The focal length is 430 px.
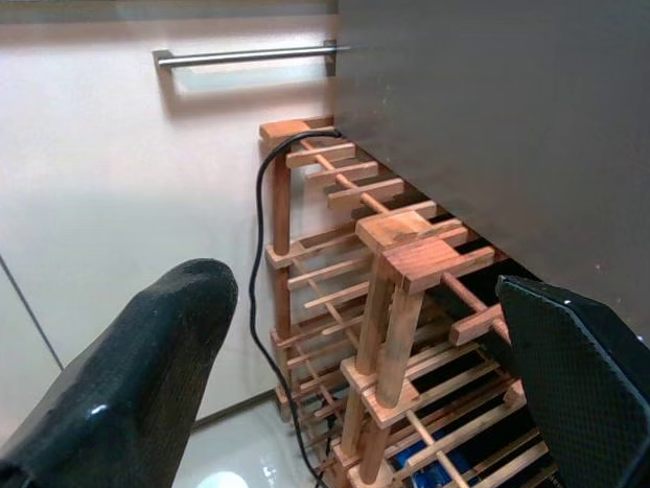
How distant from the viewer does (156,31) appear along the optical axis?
36.3cm

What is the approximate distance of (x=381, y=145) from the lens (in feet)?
1.345

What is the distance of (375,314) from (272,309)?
314 mm

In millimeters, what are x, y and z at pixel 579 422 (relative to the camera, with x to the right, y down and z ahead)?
(43, 30, 70)

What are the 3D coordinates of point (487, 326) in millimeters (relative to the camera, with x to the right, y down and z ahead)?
(108, 55, 278)

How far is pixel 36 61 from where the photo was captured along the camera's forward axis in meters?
0.338

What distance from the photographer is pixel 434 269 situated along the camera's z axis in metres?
0.311

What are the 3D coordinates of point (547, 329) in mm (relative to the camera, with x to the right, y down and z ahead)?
(43, 17, 80)

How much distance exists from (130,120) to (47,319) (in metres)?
0.258

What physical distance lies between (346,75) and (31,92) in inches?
10.96

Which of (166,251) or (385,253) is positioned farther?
(166,251)

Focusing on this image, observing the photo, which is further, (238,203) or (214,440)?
(214,440)

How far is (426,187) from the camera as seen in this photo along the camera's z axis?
1.206ft

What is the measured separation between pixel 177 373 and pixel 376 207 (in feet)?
1.064

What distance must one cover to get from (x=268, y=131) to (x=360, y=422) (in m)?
0.346

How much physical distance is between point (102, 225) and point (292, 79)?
0.828 ft

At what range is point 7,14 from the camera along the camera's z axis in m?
0.316

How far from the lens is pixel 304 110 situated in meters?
0.474

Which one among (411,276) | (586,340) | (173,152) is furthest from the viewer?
(173,152)

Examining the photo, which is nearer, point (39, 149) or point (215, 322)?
point (215, 322)

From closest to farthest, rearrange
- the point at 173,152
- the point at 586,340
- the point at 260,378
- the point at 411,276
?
1. the point at 586,340
2. the point at 411,276
3. the point at 173,152
4. the point at 260,378

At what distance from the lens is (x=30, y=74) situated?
342mm

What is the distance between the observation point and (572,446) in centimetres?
7.2
